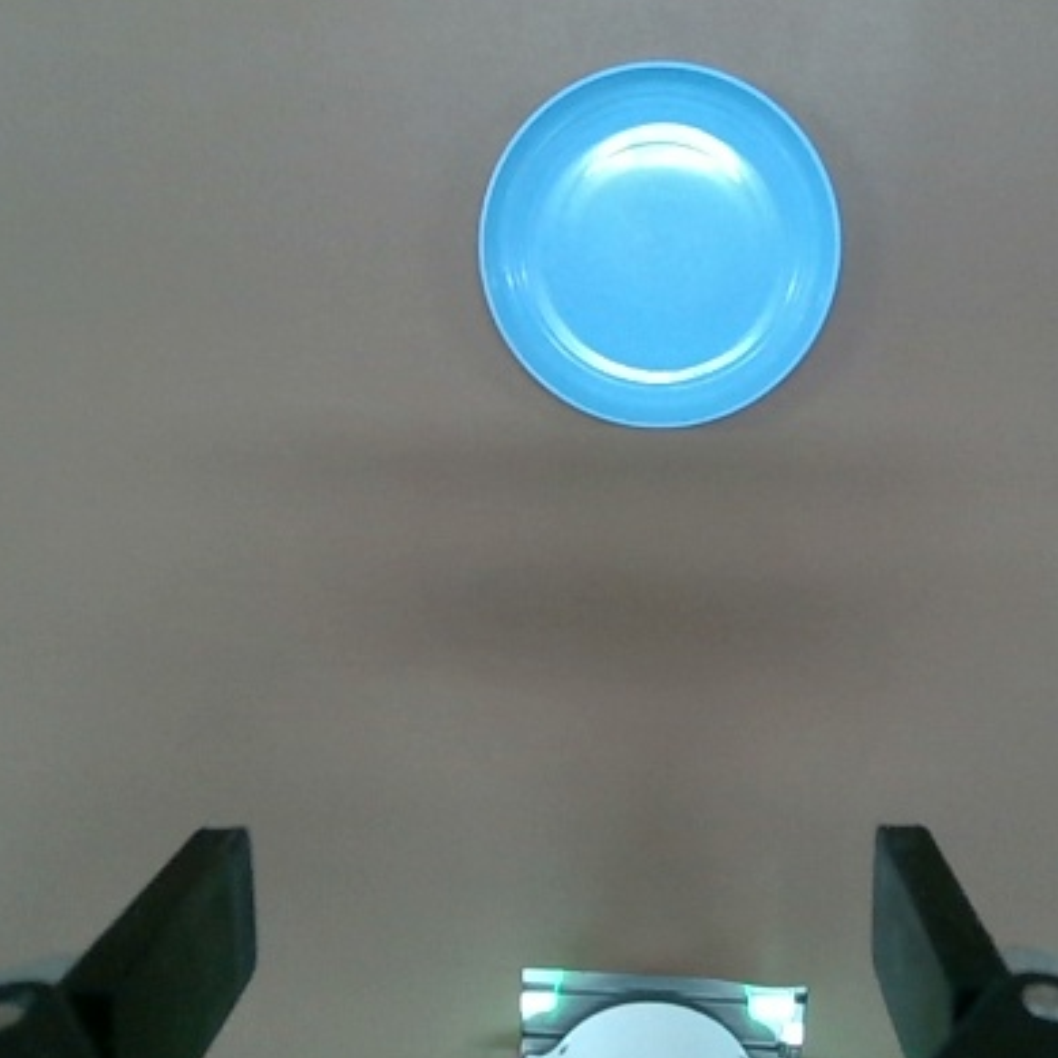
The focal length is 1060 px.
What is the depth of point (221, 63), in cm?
57.7
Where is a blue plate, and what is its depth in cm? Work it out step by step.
Pixel: (659, 218)
Edges: (659, 63), (659, 425)
Size in the image = 425 - 63 = 362 px
True size ~ 19.7 cm
Distance from the camera = focal length * true size / size in the image = 1060 * 19.7 / 362 = 57.7 cm
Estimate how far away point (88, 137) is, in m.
0.59
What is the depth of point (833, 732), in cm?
66.9
